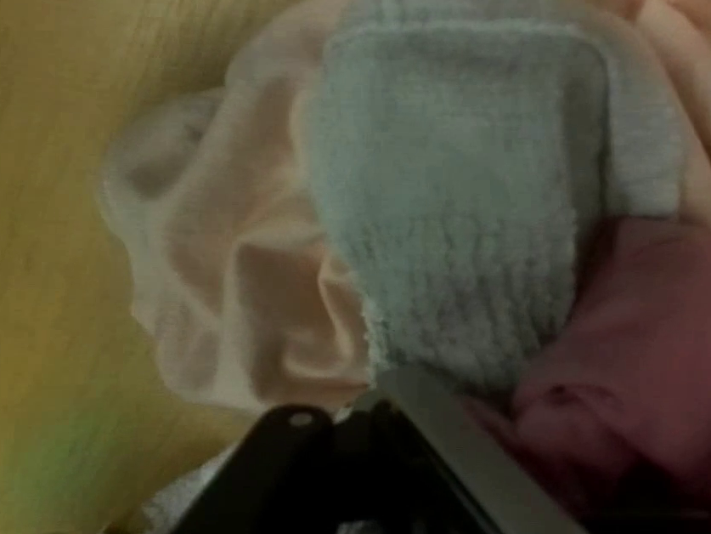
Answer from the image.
Point (591, 281) sits 12.5 centimeters from the camera.
Point (183, 324) sits 18.9 centimeters from the camera.
Point (388, 405) sits 12.4 centimeters from the camera.
Point (559, 88) sits 12.0 centimeters from the camera.
Point (117, 196) sits 18.3 centimeters from the camera.
Point (397, 346) sits 13.9 centimeters from the camera.
